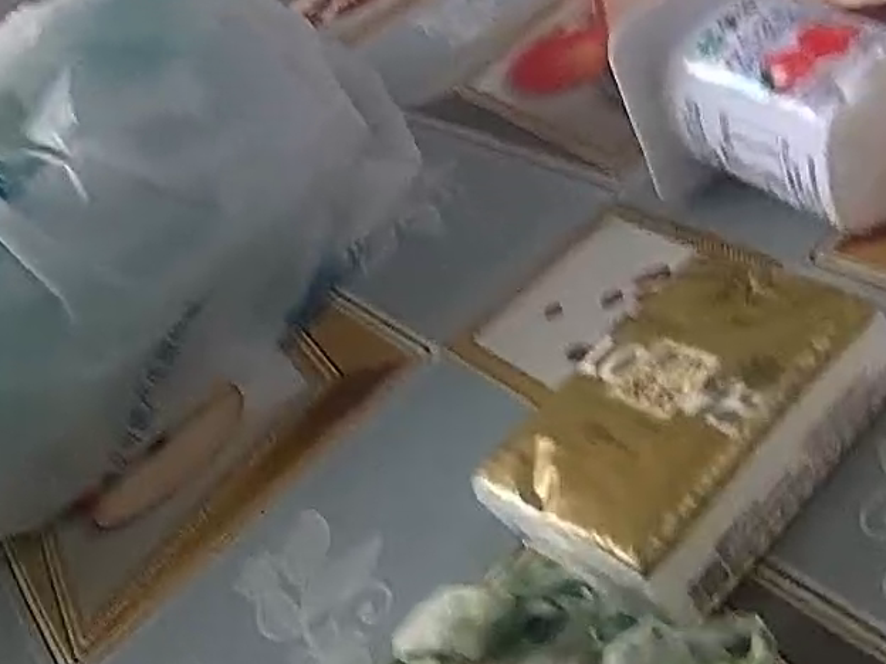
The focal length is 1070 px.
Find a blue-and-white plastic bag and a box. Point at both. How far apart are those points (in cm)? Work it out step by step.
Blue-and-white plastic bag: at (129, 185), depth ≈ 27.9 cm
Box: at (713, 409), depth ≈ 19.5 cm
Gap across the image ≈ 16.6 cm
Depth gap = 27.9 - 19.5 = 8.4 cm
Straight-line distance = sqrt(gap across the image^2 + depth gap^2) = sqrt(16.6^2 + 8.4^2) = 18.6 cm
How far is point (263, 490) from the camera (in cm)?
27.8
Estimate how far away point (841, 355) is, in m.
0.197
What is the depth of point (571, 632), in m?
0.182
